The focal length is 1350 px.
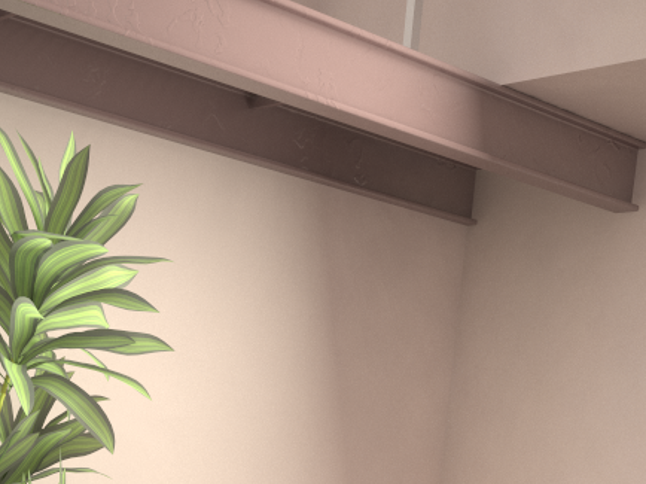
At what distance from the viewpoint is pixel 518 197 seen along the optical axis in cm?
488

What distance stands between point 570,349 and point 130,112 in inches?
62.3

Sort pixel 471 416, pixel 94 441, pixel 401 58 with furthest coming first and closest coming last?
pixel 471 416 → pixel 401 58 → pixel 94 441

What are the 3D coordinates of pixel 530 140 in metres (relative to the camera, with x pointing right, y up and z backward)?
(0.60, 0.28, -4.20)

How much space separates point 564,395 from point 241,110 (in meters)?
1.36

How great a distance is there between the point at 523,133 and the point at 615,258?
1.97 ft

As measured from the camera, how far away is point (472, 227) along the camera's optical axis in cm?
502

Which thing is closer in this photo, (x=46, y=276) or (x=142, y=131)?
(x=46, y=276)

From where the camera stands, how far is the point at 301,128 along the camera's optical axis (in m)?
4.54

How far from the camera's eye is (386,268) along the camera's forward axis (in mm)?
4771

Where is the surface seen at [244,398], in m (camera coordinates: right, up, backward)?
(-0.25, -0.48, -4.35)

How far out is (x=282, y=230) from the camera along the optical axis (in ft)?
14.7

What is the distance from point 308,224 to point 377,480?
34.9 inches

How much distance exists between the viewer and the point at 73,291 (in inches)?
131

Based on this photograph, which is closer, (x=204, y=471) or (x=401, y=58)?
(x=401, y=58)

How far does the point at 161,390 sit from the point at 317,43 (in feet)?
3.65

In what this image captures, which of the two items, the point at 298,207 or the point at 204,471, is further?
the point at 298,207

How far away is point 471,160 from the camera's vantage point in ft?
13.3

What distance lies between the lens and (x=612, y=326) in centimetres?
446

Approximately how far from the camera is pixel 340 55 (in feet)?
12.2

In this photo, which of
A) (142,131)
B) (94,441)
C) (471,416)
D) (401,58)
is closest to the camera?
(94,441)

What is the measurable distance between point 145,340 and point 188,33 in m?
0.71

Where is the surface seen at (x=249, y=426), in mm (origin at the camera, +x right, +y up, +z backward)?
(-237, -564, -4348)
